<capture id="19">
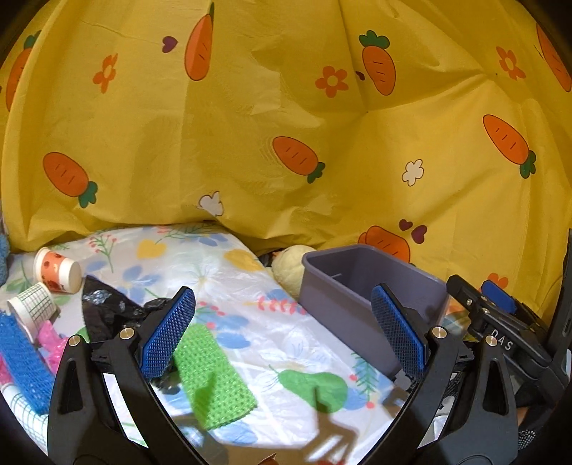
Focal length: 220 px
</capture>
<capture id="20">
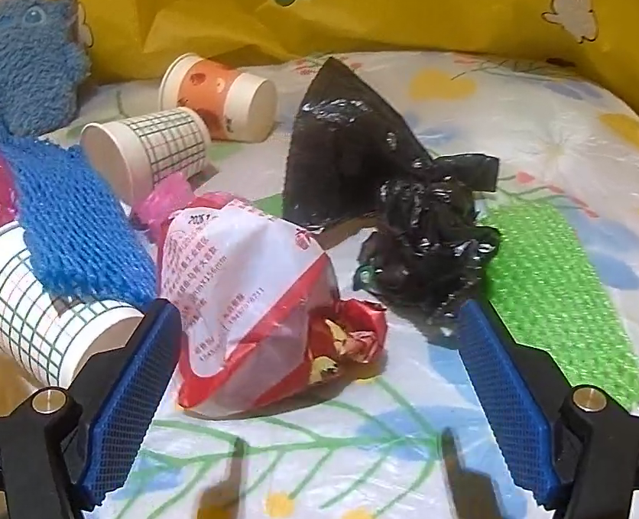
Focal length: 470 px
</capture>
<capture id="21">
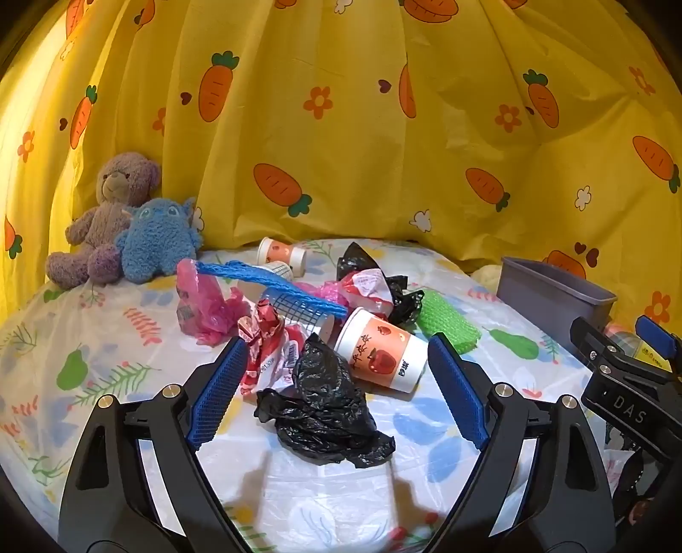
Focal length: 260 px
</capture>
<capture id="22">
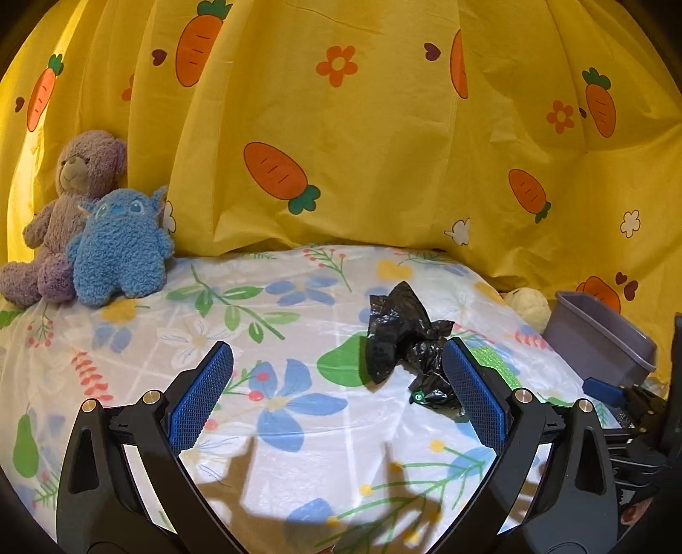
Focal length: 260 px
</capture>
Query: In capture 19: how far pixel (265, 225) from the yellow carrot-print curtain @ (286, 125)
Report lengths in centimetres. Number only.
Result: 25.8
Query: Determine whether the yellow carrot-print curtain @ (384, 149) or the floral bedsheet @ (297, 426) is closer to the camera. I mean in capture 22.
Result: floral bedsheet
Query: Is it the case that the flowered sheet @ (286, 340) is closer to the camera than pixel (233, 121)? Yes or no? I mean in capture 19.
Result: Yes
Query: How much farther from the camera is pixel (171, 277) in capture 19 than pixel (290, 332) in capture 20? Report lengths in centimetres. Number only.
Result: 15.6
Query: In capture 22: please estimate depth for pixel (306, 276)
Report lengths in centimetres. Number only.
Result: 41.1
